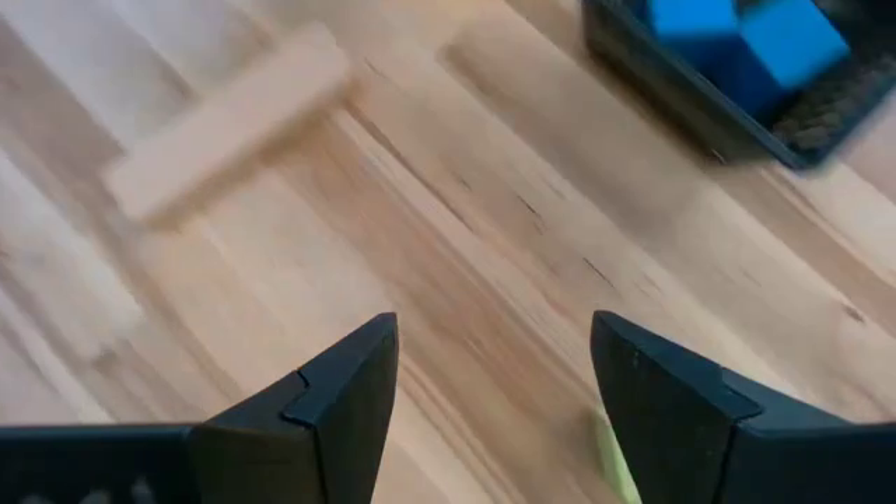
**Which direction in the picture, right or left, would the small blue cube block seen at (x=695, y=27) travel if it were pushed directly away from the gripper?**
right

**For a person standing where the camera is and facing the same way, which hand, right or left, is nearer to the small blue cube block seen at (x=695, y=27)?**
right

